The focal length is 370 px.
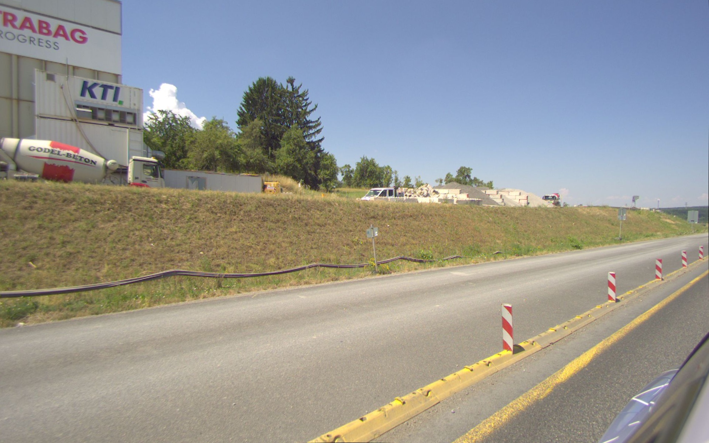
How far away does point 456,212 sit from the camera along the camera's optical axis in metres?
22.5

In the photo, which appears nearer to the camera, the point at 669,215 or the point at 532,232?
the point at 532,232

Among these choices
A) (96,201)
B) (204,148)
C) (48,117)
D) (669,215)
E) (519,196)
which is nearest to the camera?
(96,201)

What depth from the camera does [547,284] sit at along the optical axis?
8.45 m

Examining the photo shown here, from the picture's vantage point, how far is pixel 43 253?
28.5ft

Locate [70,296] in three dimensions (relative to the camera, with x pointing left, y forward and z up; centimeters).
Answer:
(579, 760, -157)

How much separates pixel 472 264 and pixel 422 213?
7.35 metres

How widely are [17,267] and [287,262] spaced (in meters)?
6.56

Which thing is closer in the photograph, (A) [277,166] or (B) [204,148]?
(B) [204,148]

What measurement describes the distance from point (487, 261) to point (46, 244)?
43.8 feet

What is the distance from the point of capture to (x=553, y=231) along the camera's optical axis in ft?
92.1

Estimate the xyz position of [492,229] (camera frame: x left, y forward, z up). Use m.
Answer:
(-8.87, 22.78, -0.70)

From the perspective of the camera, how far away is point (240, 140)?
56.6m

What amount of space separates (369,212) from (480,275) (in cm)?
828

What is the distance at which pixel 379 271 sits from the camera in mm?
10713

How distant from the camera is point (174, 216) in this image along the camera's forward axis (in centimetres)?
1160

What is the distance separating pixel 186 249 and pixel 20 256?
3597 mm

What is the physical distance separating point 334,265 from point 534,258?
28.3 ft

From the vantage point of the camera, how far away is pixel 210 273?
1003 centimetres

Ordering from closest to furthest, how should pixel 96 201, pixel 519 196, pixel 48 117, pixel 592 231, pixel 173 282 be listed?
1. pixel 173 282
2. pixel 96 201
3. pixel 48 117
4. pixel 592 231
5. pixel 519 196

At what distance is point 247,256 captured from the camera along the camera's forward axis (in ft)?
37.7

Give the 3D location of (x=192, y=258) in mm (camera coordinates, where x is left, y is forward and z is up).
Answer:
(4489, 10471, -1142)

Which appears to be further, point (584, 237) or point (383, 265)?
point (584, 237)
